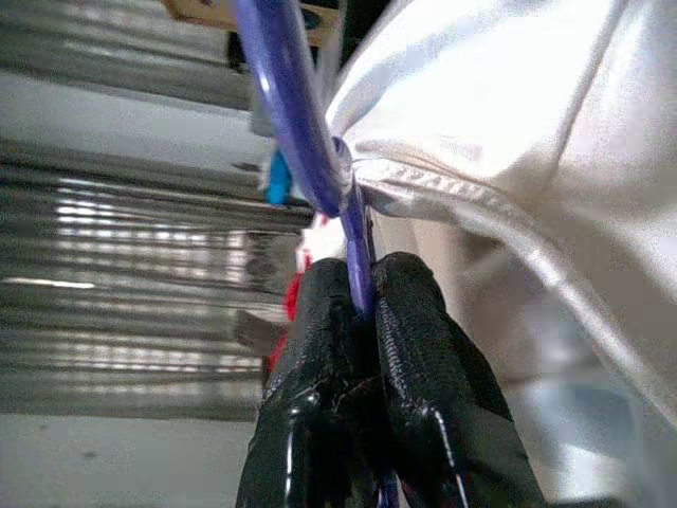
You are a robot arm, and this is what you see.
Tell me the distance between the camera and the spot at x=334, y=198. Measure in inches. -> 2.5 inches.
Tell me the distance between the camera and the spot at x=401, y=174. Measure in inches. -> 3.5 inches.
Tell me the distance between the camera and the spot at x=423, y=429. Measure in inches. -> 2.2 inches.
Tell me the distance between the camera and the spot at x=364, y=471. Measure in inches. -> 2.4 inches.
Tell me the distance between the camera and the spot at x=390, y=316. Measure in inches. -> 2.8 inches.
